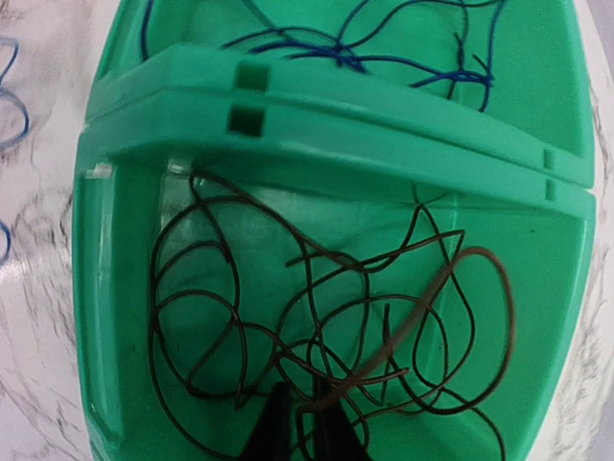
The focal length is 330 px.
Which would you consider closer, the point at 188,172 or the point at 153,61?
the point at 153,61

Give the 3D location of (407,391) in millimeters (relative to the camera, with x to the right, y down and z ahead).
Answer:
(56, 84, 150)

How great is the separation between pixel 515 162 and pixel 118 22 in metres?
0.138

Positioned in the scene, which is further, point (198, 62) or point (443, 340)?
point (443, 340)

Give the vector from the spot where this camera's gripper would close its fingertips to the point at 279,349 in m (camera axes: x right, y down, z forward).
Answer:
(-0.010, 0.003, 0.050)

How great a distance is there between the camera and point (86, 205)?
89 millimetres

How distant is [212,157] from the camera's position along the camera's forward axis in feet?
0.250

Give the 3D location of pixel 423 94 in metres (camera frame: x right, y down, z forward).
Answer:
(0.029, -0.031, 0.069)

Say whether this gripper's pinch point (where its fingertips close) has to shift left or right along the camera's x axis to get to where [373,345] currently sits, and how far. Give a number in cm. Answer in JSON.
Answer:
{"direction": "right", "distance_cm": 3.6}

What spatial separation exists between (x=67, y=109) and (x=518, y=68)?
0.203m

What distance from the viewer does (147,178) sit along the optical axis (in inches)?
4.37

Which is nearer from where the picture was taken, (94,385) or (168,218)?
(94,385)

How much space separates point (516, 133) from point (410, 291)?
0.099m

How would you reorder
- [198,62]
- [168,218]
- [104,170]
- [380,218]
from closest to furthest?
[198,62] → [104,170] → [168,218] → [380,218]

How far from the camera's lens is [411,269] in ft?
0.511

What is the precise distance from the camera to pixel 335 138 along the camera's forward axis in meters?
0.064

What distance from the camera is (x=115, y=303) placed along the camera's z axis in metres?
0.089

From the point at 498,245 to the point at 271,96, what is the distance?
118 mm

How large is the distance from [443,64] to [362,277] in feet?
0.400

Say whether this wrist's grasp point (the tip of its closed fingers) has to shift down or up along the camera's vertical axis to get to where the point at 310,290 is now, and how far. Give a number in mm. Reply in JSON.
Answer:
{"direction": "up", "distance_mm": 24}

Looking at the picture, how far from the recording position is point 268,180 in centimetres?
11.5

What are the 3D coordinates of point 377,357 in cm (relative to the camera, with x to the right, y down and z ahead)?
(3.9, 6.4, 15.3)

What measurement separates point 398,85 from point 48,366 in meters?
0.188

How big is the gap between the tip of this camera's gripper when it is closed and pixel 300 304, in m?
0.055

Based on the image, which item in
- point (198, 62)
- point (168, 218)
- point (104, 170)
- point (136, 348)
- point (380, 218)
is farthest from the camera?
point (380, 218)

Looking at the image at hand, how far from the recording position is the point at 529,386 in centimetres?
9.7

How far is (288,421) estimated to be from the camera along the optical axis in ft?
0.242
